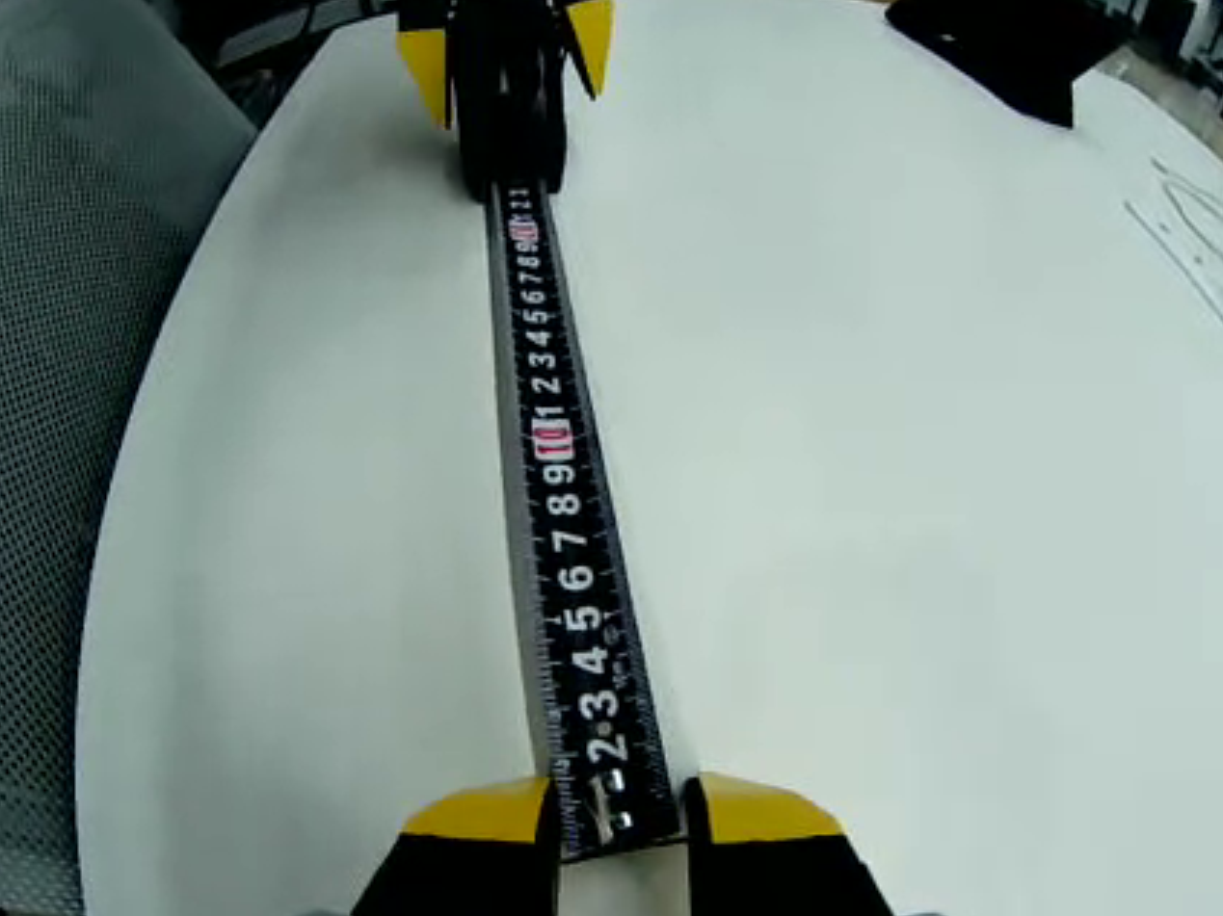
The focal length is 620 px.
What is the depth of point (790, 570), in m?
0.156
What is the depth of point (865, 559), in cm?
15.7
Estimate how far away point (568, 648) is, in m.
0.137
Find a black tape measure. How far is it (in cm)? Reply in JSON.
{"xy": [585, 651], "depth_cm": 13.7}
